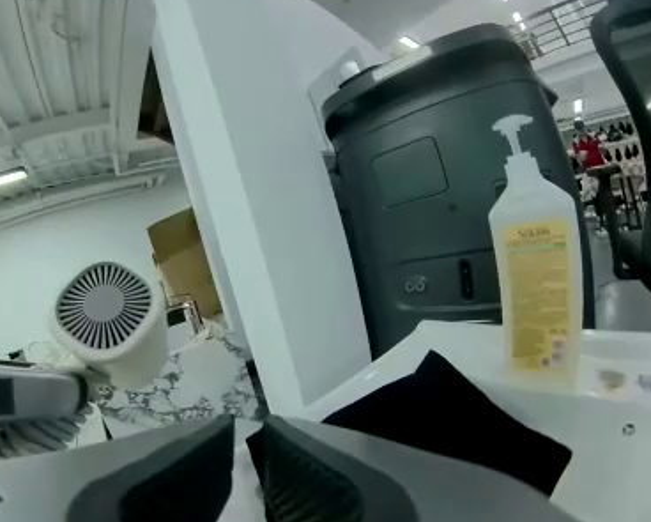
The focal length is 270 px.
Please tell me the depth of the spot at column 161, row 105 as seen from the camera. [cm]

~223.1cm

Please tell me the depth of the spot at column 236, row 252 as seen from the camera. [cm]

~60.6cm

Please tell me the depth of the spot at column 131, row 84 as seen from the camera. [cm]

~164.5cm

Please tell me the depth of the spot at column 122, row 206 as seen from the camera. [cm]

~312.5cm

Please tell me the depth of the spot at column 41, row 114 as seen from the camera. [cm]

~145.7cm

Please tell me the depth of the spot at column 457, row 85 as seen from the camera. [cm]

~51.1cm

